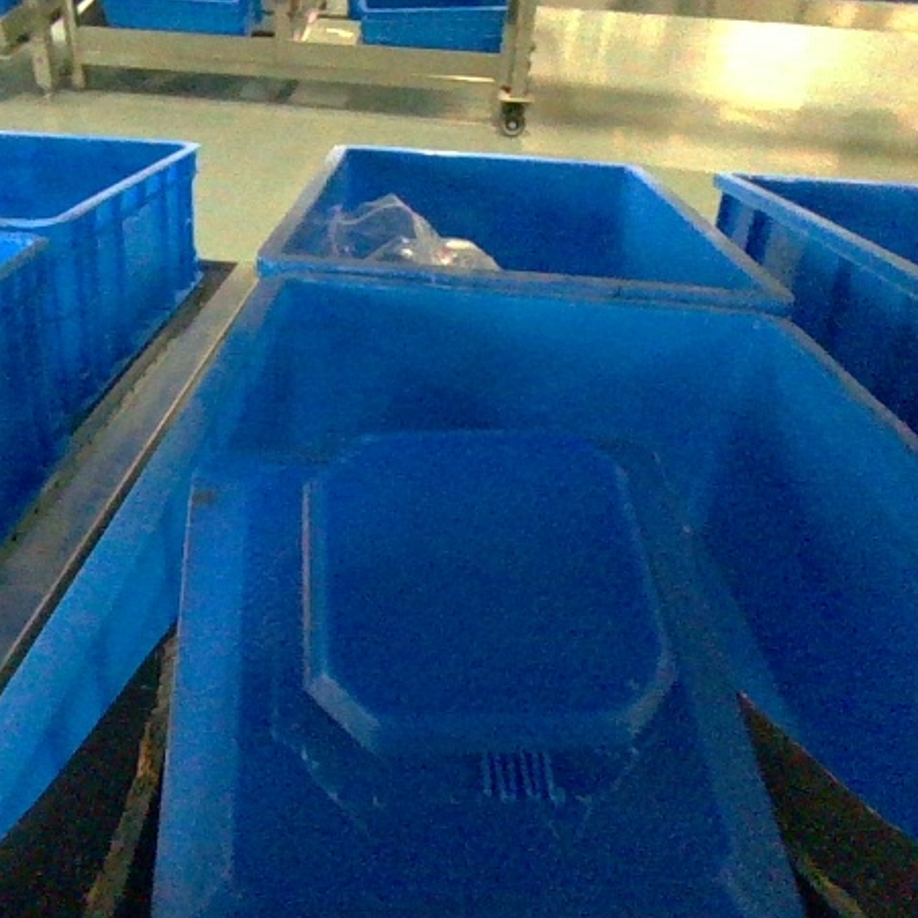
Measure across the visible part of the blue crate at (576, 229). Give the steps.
Physical size ≈ 34.6 cm
Endpoints: (294, 207), (729, 241)
Size in pixels = √((729 − 294)² + (241 − 207)²) = 436 px
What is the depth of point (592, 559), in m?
0.069
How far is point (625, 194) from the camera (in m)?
0.895
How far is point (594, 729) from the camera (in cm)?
6.2
